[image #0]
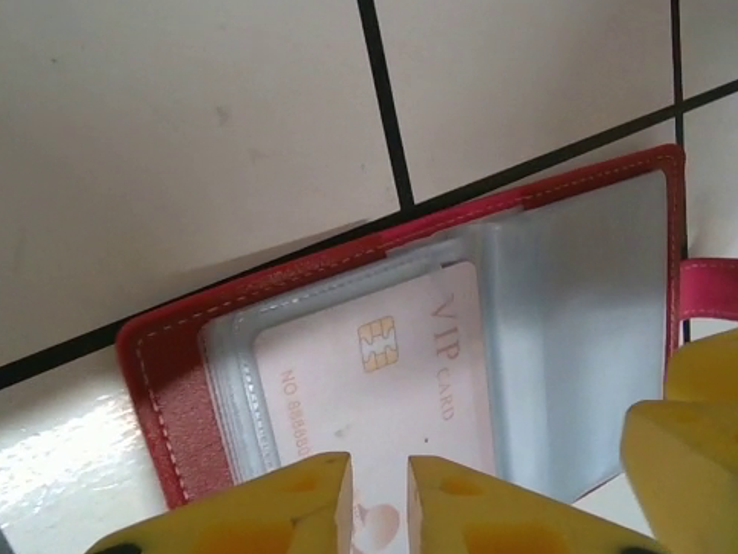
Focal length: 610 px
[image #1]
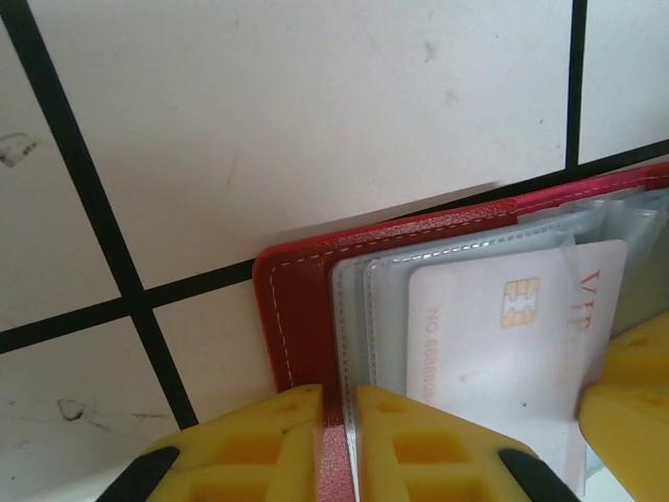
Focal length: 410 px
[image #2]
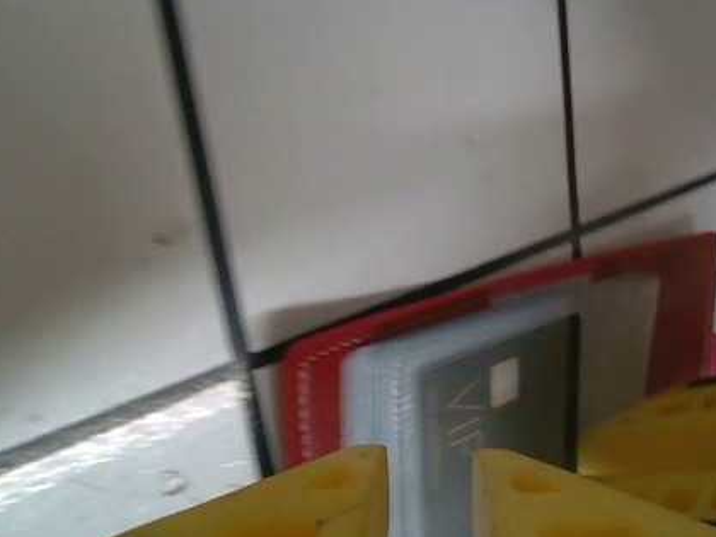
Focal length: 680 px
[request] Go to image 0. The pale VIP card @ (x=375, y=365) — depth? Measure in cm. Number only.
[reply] 13.3
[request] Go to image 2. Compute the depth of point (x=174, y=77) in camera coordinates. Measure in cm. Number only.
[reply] 11.9
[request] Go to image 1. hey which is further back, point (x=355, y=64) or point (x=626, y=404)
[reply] point (x=626, y=404)
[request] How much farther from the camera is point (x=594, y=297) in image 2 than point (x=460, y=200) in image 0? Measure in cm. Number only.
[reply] 3.0
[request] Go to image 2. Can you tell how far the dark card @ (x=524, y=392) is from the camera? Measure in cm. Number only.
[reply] 16.5
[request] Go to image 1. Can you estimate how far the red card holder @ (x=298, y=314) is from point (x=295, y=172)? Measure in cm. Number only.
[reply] 2.8
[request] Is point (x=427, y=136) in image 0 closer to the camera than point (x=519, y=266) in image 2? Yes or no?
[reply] Yes.
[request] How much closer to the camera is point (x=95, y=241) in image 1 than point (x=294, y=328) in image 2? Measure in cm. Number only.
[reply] 7.2
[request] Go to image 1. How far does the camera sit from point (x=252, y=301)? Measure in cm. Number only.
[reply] 8.3
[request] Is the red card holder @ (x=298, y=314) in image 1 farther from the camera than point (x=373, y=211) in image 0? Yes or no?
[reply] No.
